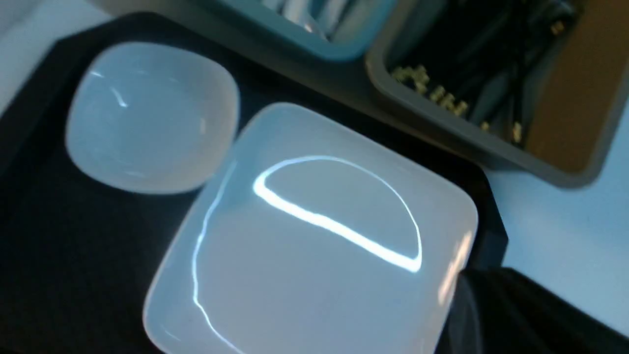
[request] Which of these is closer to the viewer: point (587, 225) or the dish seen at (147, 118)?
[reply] dish seen at (147, 118)
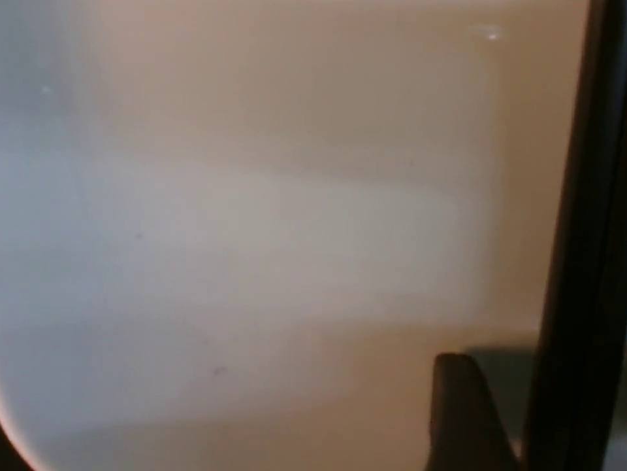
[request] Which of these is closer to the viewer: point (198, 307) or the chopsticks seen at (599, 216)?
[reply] chopsticks seen at (599, 216)
